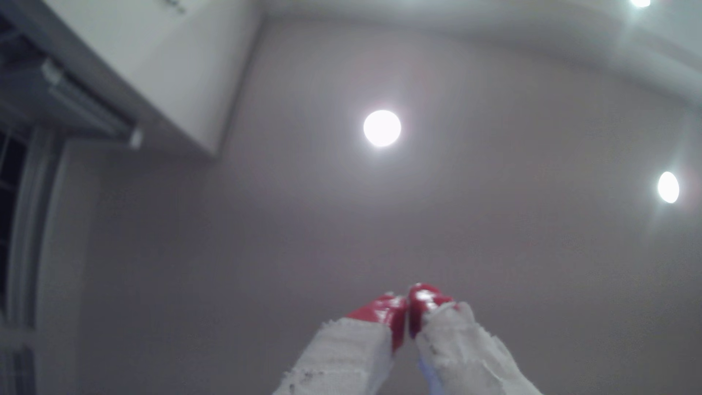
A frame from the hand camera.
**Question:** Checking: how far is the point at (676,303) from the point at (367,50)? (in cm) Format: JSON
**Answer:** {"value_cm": 57.3}

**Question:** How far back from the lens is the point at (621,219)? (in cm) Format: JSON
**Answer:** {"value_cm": 51.4}

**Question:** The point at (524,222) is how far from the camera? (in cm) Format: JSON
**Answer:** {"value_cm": 51.6}

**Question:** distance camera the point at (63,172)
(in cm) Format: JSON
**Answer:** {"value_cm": 48.5}

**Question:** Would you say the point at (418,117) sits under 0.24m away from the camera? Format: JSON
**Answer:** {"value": false}

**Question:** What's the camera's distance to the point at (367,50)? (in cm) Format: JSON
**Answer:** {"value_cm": 57.5}

